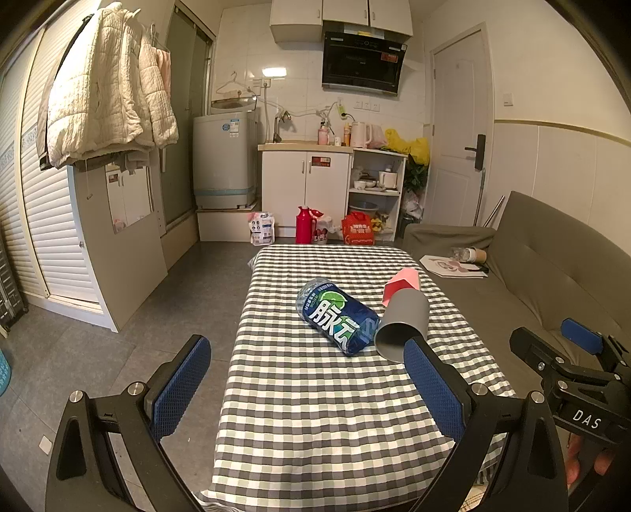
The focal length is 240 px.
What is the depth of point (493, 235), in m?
1.040
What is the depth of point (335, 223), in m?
2.009
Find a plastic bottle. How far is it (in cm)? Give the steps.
Pixel: (329, 310)
Edge pixels: (321, 332), (352, 296)
Span in the image = sqrt((352 - 321)^2 + (332 - 296)^2) = 48 px
Actual span: about 6.3 cm
Distance = focal length * actual span / span in the image = 240 * 6.3 / 48 = 31.5 cm
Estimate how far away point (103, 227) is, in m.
0.803
